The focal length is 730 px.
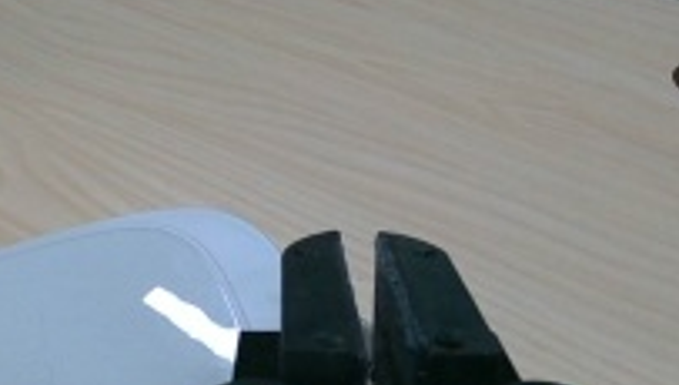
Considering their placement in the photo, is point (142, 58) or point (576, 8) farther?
point (576, 8)

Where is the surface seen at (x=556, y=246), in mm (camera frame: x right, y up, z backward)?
(90, -23, -307)

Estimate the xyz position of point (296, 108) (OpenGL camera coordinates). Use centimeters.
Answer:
(-2.4, 4.4, -39.1)

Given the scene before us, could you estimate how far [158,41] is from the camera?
1.480 feet

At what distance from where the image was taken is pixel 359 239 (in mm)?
312

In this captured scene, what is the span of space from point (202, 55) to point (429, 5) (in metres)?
0.149

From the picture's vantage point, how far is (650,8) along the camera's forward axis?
18.25 inches

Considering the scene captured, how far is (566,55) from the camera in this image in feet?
1.389

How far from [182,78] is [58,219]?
4.95 inches

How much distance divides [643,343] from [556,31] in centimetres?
23.1

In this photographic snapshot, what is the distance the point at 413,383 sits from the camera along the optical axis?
78 mm

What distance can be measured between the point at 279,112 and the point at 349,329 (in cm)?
31.3

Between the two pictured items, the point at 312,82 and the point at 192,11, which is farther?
the point at 192,11

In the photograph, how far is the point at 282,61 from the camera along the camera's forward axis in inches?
16.83

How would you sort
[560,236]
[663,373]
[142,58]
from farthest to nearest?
[142,58] → [560,236] → [663,373]

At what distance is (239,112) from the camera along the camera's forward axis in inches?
15.31

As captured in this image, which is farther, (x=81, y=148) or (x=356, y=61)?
(x=356, y=61)

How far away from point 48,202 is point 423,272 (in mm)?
283

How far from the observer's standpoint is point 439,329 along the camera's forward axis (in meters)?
0.080

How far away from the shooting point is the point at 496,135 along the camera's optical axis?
0.367 metres

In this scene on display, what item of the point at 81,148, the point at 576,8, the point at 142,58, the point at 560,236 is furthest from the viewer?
the point at 576,8

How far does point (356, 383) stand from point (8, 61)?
0.427 m

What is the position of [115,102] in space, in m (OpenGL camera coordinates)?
(-0.124, 0.050, -0.400)
